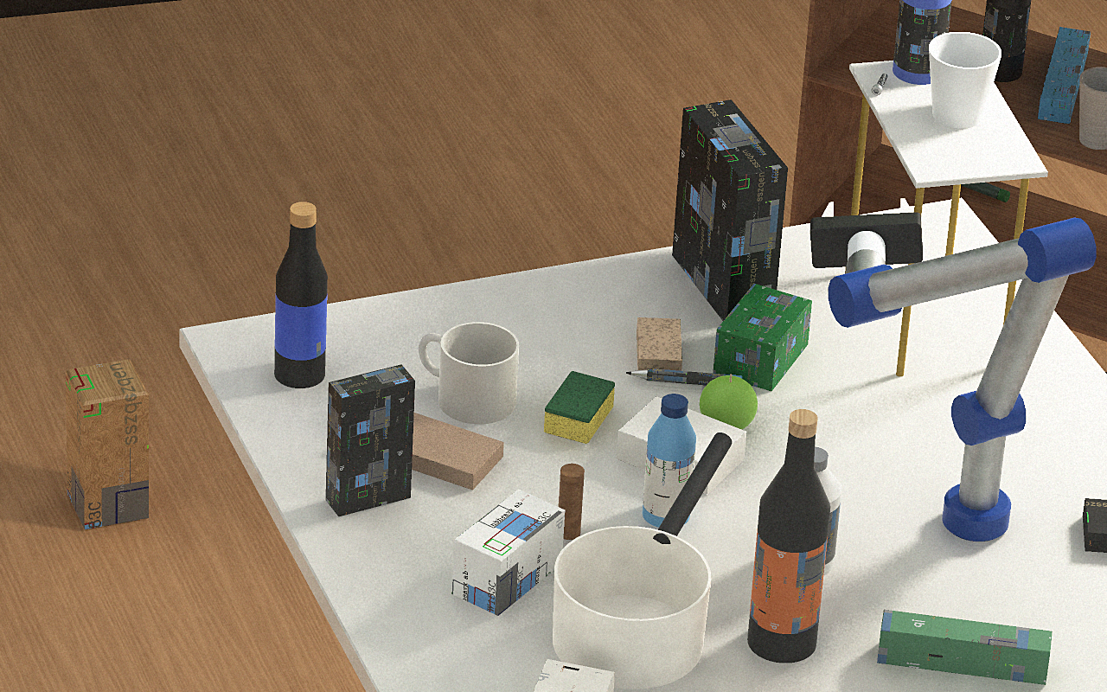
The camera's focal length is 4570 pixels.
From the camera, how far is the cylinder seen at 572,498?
About 5.11 m
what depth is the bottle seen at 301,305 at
About 5.30 m
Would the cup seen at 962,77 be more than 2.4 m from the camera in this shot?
Yes
